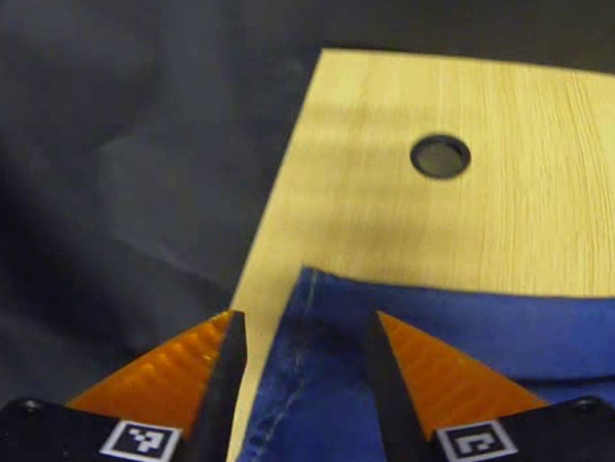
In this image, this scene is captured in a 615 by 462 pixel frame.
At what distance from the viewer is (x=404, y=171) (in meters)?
0.405

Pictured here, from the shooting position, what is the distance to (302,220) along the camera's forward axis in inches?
15.40

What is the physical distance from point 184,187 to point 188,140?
9.5cm

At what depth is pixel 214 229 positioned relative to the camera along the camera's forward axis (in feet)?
2.379

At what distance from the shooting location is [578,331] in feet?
0.965

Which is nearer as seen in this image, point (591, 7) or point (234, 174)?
point (591, 7)

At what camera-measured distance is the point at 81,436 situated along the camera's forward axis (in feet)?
0.251

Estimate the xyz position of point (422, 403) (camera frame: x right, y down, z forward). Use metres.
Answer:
(0.030, 0.053, 0.102)

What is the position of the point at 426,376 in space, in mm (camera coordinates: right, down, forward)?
(34, 50, 115)

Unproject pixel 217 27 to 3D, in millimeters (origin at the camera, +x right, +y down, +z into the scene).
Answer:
(-104, -257, 417)

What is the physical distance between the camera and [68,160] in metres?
0.536

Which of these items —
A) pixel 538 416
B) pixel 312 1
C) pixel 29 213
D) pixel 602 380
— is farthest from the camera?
pixel 29 213

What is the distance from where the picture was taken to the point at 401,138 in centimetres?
42.0

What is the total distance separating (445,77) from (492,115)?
74 millimetres

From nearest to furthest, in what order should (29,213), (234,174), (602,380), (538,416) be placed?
1. (538,416)
2. (602,380)
3. (29,213)
4. (234,174)

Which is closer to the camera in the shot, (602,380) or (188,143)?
(602,380)

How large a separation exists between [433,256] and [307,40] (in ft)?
0.993

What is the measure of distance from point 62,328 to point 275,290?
1.521 feet

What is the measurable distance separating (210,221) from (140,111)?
25.3 cm

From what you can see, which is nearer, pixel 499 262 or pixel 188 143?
pixel 499 262

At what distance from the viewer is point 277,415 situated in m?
0.305

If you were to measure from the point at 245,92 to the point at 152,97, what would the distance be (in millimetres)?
128

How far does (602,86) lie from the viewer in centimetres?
40.6
